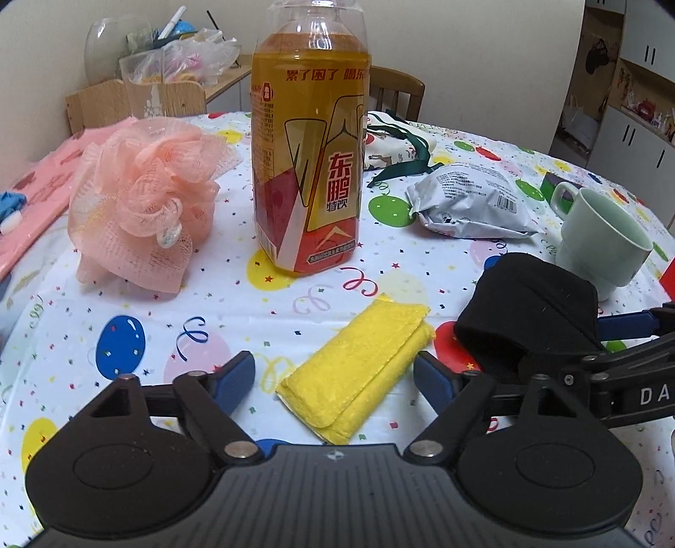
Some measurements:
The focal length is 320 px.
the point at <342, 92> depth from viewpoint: 129 mm
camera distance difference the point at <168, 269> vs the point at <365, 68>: 41 mm
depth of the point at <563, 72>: 817 mm
